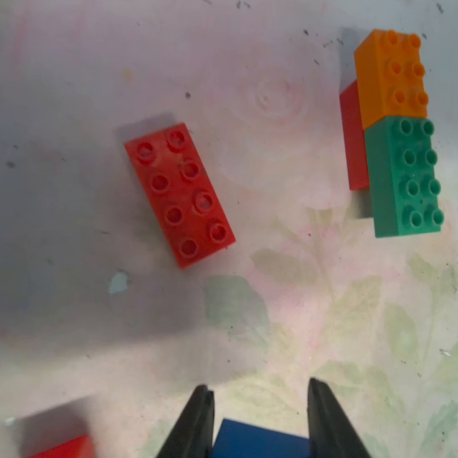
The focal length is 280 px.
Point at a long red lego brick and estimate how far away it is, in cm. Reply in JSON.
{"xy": [163, 155], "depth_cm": 13.4}
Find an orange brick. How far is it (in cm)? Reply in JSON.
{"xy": [390, 71], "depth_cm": 14.9}
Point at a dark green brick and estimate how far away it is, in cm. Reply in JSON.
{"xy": [401, 156], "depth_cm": 14.8}
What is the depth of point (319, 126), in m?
0.183
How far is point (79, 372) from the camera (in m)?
0.135
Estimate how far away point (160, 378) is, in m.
0.146
